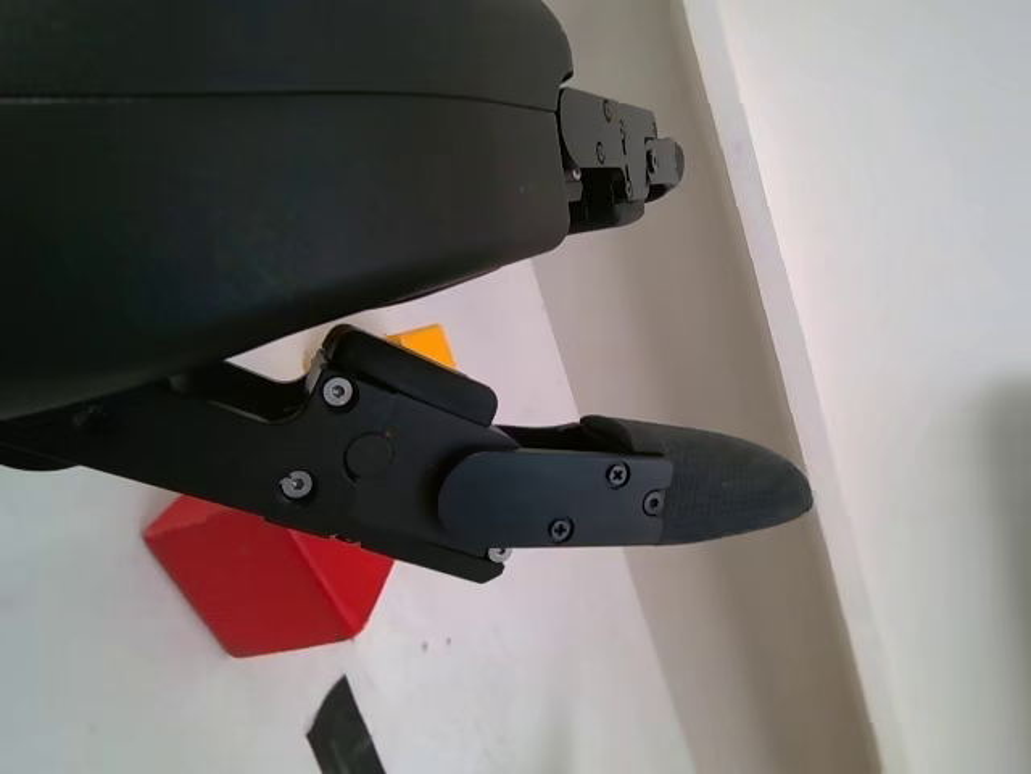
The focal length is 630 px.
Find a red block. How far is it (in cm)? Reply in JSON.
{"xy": [260, 571], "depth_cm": 16.5}
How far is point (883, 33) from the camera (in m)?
0.562
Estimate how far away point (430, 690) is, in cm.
27.6
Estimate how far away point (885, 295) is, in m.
0.614
